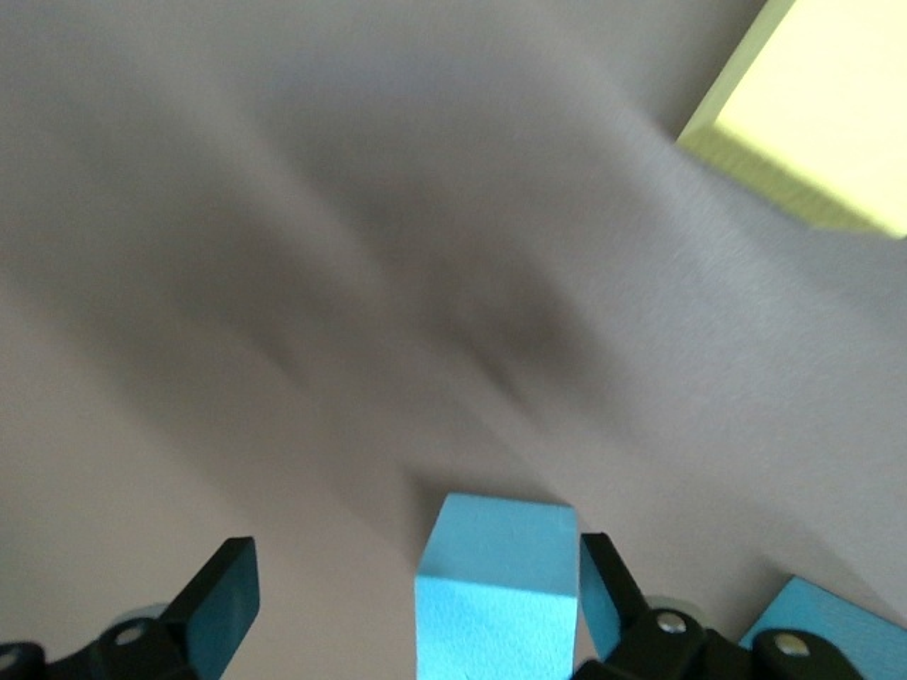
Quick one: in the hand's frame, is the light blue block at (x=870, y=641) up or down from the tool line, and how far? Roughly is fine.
0.06 meters down
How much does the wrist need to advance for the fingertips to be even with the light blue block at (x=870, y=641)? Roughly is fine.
about 0.03 meters
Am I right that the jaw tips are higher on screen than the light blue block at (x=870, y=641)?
yes
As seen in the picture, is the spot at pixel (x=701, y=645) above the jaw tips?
no
